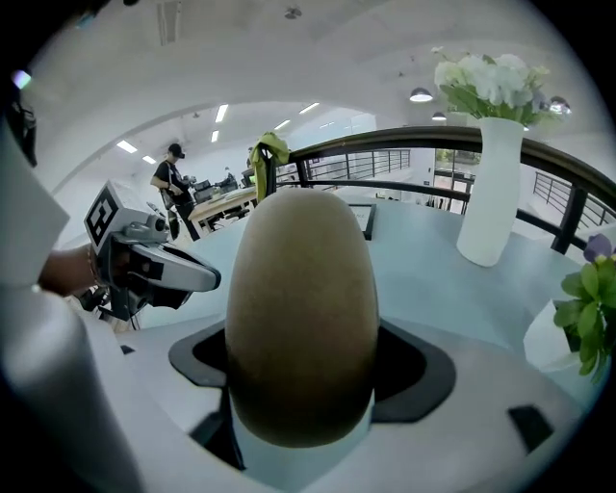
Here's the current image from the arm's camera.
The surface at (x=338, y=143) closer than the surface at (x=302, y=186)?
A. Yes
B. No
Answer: A
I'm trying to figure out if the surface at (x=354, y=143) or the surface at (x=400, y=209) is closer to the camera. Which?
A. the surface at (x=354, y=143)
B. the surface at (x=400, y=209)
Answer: B
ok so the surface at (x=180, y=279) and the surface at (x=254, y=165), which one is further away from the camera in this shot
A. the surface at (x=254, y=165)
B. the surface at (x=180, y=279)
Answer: A
